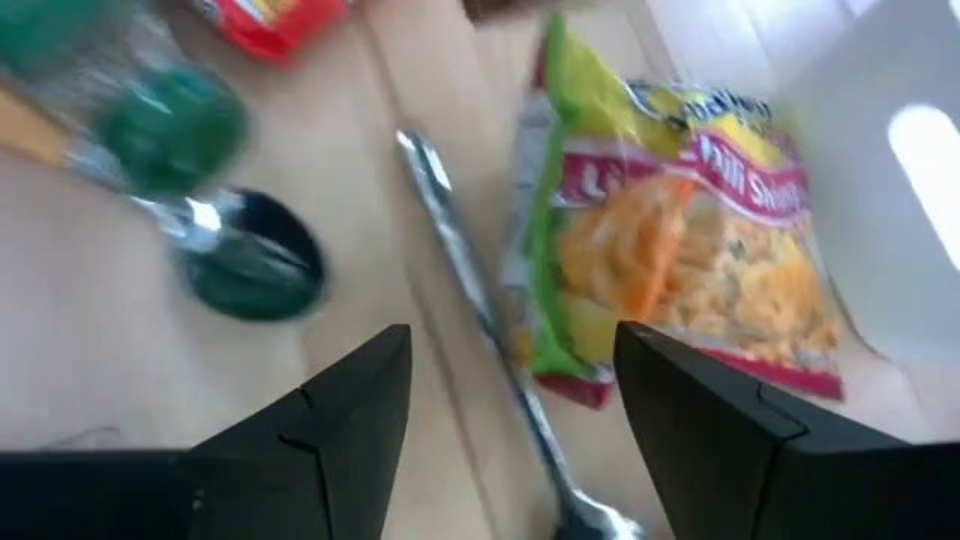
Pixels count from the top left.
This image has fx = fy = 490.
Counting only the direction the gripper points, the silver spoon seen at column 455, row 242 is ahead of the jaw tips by 2.9 in.
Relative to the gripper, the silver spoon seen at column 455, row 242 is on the left.
